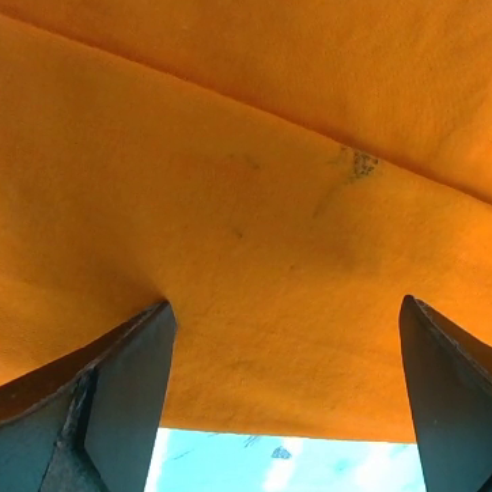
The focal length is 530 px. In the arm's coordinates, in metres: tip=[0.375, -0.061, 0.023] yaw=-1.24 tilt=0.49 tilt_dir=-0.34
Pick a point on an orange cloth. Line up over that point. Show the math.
Orange cloth: pixel (279, 127)
Going straight down, the gripper lands at: (271, 293)
Offset right in the image ~ 0.002 m
Offset up in the image ~ 0.051 m
Image right, in the arm's axes = (cos(yaw), sin(yaw)) = (cos(-1.24), sin(-1.24)) = (0.325, -0.946)
Image up, in the arm's axes = (-sin(yaw), cos(yaw)) = (0.946, 0.325)
Move = offset right * image right + offset up * image up = 0.002 * (0.325, -0.946) + 0.051 * (0.946, 0.325) = (0.049, 0.015) m
New position = tip + move = (0.375, -0.061) + (0.049, 0.015) = (0.424, -0.046) m
Length of the move = sqrt(0.049**2 + 0.015**2) = 0.051 m
Lined up already (within 0.02 m)? 0.051 >= 0.02, so no
